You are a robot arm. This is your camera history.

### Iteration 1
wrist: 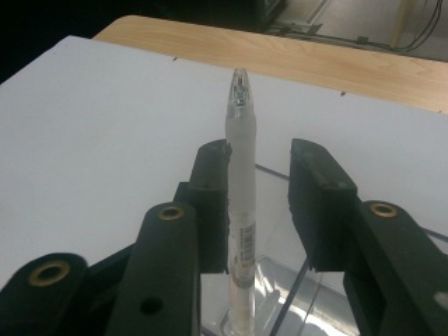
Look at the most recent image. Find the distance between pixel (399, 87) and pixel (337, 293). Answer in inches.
8.9


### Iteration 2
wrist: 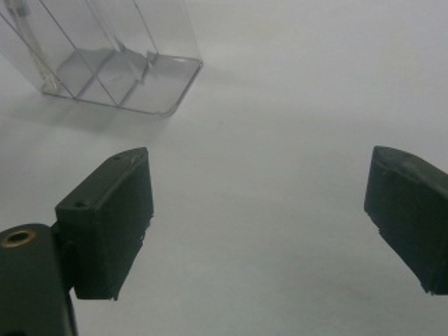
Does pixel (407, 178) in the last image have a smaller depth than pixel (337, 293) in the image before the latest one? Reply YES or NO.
YES.

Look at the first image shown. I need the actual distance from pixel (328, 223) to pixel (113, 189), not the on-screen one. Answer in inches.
8.8

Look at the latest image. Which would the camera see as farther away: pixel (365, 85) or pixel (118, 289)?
pixel (365, 85)

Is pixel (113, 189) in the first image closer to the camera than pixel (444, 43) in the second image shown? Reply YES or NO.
NO.

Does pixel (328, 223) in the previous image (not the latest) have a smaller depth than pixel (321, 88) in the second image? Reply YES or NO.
YES.

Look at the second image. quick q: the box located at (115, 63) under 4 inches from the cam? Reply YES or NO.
NO.

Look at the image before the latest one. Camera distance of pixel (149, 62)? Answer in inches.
14.7

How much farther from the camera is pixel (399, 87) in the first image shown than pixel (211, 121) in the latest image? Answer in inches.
4.1

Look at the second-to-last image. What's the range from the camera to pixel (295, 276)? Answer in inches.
7.5

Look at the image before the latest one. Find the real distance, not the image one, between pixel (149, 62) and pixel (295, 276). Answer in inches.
11.9

